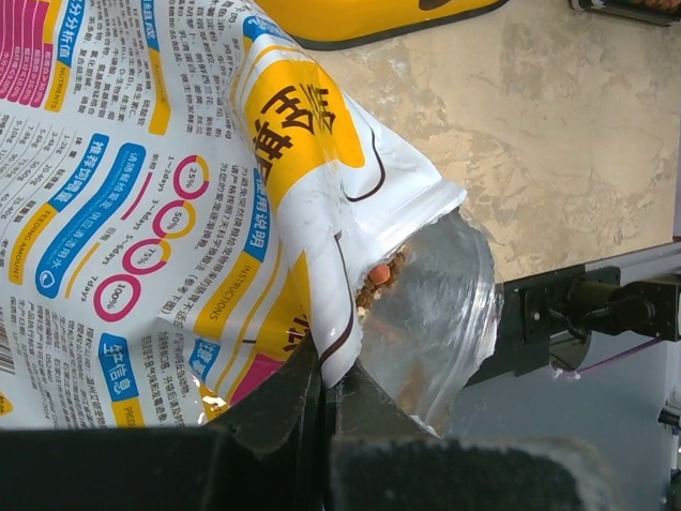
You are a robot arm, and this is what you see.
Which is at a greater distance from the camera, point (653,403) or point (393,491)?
point (653,403)

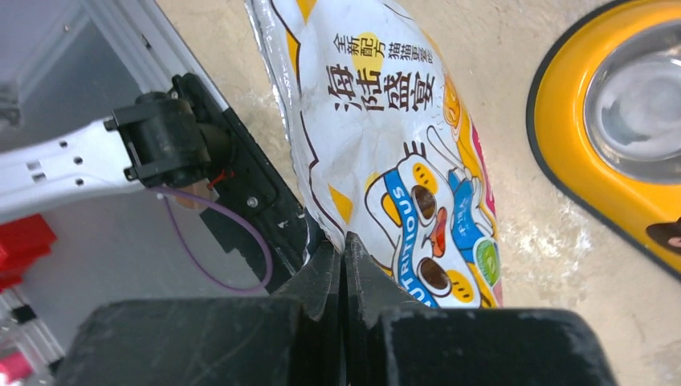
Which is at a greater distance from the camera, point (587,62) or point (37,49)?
point (37,49)

